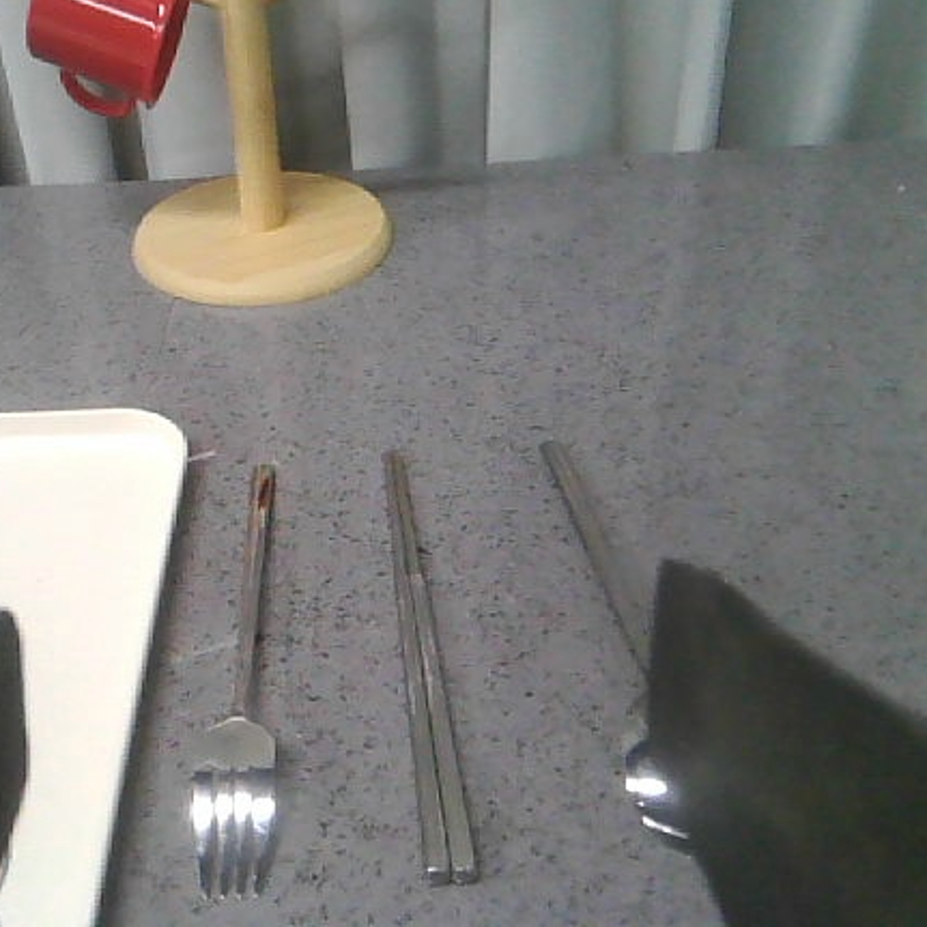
Prompt: What is the full left/right, up/down, forward/back move of the jaws toward the fork located at <235, 753>? In centimeters, please. Number only. Count right and down and forward as positive.
Response: (-3.2, +15.4, +17.4)

